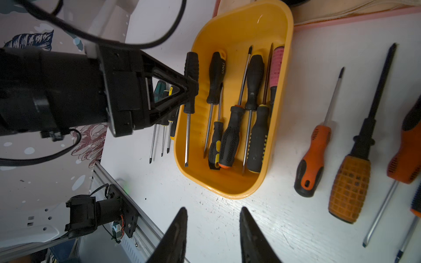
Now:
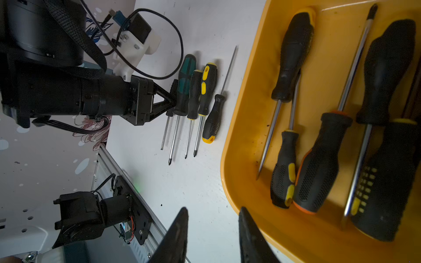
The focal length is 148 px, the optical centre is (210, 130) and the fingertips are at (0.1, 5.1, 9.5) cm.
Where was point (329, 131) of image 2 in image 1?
[233, 116]
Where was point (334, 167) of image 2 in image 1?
[236, 137]
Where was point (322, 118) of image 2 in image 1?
[231, 109]
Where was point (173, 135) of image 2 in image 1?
[152, 139]
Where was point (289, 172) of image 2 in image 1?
[217, 146]
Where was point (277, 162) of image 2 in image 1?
[211, 142]
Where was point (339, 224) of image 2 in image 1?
[241, 172]
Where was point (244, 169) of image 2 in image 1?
[194, 152]
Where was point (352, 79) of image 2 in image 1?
[243, 86]
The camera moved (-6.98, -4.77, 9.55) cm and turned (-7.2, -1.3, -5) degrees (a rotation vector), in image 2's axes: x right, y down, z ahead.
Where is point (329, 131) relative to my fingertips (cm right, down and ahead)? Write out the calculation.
Same point in image 1: (233, 116)
Lens distortion: small
Without the rotation = (233, 116) rotated by (7.2, 1.3, 5) degrees = (239, 99)
Shift in x = 239 - 329 = -90 px
Pixels from centre = 239 - 210 = 29 px
Depth = (focal length * move right - pixels from centre * move ahead) / shift = (148 * (-6.98) - 29 * 9.55) / (-90) = (-1033.04 - 276.95) / (-90) = -1309.99 / (-90) = 14.6 cm
Right of the camera = (x - centre x) * depth / focal length = (329 - 210) * 14.6 / 148 = 11.7 cm
Down from the camera = (y - centre y) * depth / focal length = (131 - 130) * 14.6 / 148 = 0.1 cm
Offset = (right, down, depth) - fingertips = (11.7, 0.1, 14.6) - (0.1, 5.1, 9.5) = (11.6, -5.0, 5.1) cm
Is that point where the fingertips would close? no
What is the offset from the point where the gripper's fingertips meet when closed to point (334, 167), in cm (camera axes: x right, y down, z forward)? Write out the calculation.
Same point in image 1: (236, 137)
Lens distortion: small
Without the rotation = (236, 137) rotated by (7.2, 1.3, 5) degrees = (240, 121)
Shift in x = 240 - 334 = -94 px
Pixels from centre = 240 - 210 = 30 px
Depth = (focal length * move right - pixels from centre * move ahead) / shift = (148 * (-6.98) - 30 * 9.55) / (-94) = (-1033.04 - 286.5) / (-94) = -1319.54 / (-94) = 14.0 cm
Right of the camera ~ 11.8 cm
Down from the camera ~ 3.3 cm
Offset = (right, down, depth) - fingertips = (11.8, 3.3, 14.0) - (0.1, 5.1, 9.5) = (11.7, -1.8, 4.5) cm
Is that point where the fingertips would close? no
